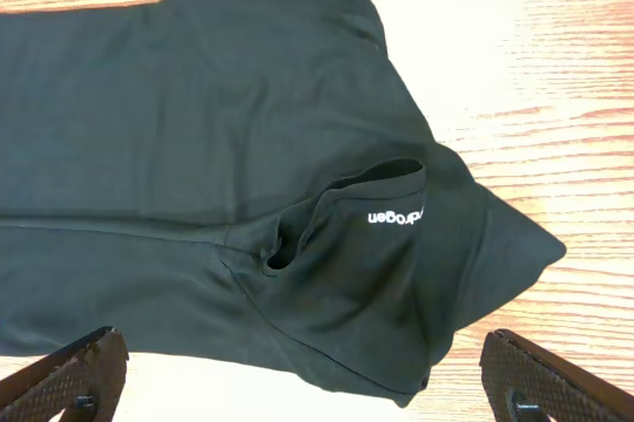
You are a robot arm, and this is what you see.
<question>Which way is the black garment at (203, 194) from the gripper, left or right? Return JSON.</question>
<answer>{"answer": "left"}</answer>
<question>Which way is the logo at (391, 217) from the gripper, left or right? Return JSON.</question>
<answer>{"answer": "right"}</answer>
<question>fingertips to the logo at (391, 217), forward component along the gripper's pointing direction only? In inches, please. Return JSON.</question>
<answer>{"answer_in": 7}</answer>
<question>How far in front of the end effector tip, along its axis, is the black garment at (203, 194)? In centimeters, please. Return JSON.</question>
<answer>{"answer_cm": 23}</answer>
